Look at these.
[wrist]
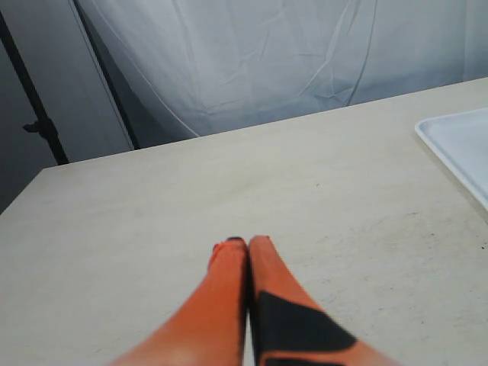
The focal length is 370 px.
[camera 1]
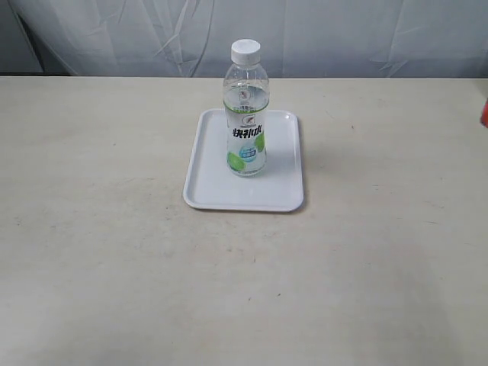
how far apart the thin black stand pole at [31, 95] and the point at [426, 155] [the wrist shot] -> 27.6 inches.
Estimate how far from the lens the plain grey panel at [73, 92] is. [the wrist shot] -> 33.7 inches.
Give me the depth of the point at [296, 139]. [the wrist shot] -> 25.2 inches.
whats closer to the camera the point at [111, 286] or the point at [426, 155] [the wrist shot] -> The point at [111, 286].
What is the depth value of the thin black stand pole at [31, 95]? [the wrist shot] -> 28.7 inches.
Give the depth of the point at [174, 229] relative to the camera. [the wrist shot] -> 19.0 inches.
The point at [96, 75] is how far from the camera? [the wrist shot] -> 31.5 inches.
